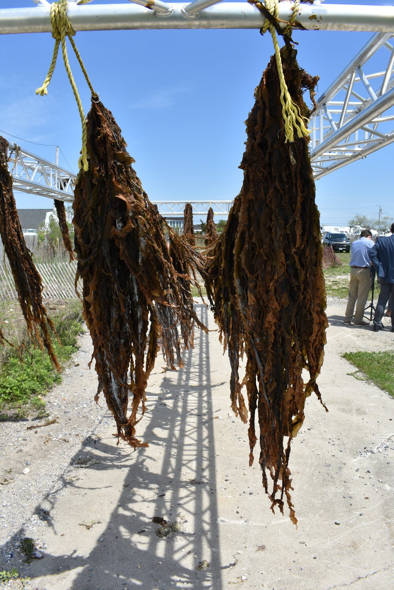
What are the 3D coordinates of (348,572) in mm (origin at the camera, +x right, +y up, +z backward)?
(1038, -1900, -2461)

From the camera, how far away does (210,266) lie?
3.22 meters

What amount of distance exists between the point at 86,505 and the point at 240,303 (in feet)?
8.15

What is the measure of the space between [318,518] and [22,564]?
2.26 meters

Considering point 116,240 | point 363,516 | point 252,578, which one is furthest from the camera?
point 363,516

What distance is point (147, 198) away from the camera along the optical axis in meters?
2.32

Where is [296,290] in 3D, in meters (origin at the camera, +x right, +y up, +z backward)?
(0.49, 0.02, -1.77)

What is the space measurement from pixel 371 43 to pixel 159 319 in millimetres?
3322

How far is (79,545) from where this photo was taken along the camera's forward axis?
8.94ft

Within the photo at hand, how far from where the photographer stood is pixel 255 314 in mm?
1846

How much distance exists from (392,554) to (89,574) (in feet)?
7.03

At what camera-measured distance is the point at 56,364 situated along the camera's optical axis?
3395 millimetres

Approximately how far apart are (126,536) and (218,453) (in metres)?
1.30

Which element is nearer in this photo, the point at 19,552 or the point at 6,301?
the point at 19,552

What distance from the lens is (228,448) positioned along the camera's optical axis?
154 inches

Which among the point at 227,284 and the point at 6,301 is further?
the point at 6,301

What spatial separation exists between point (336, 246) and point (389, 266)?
20797 mm

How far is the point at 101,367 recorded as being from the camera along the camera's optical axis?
2.17 meters

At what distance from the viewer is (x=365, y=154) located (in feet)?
17.9

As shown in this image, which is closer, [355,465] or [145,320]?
[145,320]

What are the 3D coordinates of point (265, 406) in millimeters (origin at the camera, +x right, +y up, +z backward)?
(370, -604, -1947)

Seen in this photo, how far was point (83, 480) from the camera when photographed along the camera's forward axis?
11.4 ft

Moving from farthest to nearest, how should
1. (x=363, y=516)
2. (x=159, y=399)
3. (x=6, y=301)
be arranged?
(x=6, y=301) > (x=159, y=399) > (x=363, y=516)
